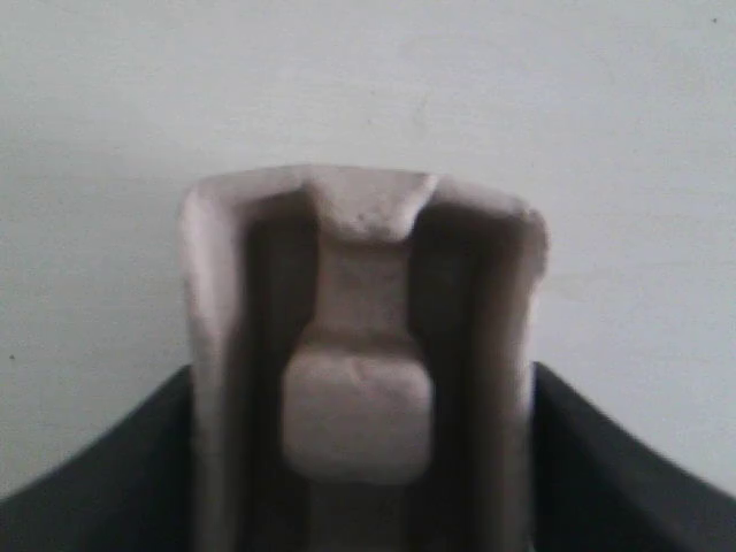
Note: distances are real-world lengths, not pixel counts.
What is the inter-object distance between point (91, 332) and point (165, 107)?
59 millimetres

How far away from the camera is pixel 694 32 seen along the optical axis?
0.142 metres

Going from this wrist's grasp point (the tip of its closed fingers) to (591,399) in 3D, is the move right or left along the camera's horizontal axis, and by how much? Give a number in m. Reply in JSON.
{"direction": "right", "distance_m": 0.055}

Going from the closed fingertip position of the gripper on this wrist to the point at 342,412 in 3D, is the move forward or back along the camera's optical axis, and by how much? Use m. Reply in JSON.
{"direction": "back", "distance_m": 0.028}

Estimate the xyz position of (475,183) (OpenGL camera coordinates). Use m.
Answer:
(0.025, 0.016, -0.131)

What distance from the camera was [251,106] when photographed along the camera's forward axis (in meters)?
0.144

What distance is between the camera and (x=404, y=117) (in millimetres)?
143

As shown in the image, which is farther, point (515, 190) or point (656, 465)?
point (515, 190)

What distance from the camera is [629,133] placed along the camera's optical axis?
141 mm

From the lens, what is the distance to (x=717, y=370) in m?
0.137

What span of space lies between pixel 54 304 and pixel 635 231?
0.145 m

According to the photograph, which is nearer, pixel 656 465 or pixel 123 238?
pixel 656 465

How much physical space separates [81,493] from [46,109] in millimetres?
101

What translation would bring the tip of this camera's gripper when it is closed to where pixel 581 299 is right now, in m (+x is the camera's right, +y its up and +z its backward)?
(0.053, 0.021, -0.019)

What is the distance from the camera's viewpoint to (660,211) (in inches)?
5.50

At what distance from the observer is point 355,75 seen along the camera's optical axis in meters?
0.144

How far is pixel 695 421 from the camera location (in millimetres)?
91

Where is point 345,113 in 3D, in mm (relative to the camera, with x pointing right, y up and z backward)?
(-5, 35, -143)

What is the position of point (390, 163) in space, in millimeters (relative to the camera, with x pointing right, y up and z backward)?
(6, 23, -142)

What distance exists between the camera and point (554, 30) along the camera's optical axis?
0.143 metres

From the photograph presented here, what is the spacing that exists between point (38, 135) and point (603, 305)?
0.147 metres

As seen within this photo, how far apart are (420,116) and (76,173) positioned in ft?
0.289

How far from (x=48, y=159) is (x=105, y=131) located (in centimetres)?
1.6

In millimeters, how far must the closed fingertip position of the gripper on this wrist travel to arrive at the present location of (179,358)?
51

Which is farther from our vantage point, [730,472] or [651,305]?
[651,305]
